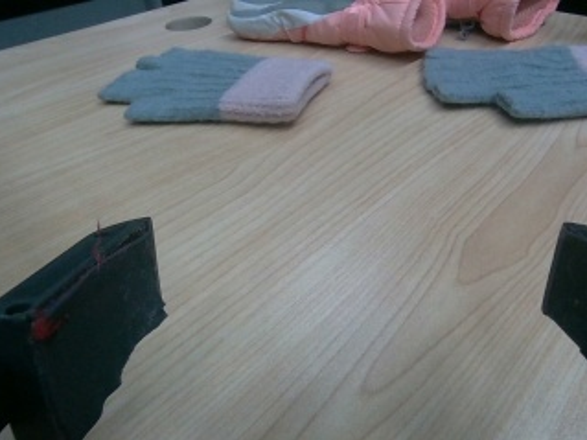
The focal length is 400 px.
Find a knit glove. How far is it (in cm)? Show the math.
Location: (186, 85)
Edge pixels: (109, 85), (324, 85)
Size in pixels = 324 - 109 = 215 px
Actual size ≈ 15.8 cm
Distance = focal length * actual size / size in pixels = 400 * 15.8 / 215 = 29.4 cm
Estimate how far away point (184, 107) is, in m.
0.258
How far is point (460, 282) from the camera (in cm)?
15.5
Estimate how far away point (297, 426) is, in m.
0.118
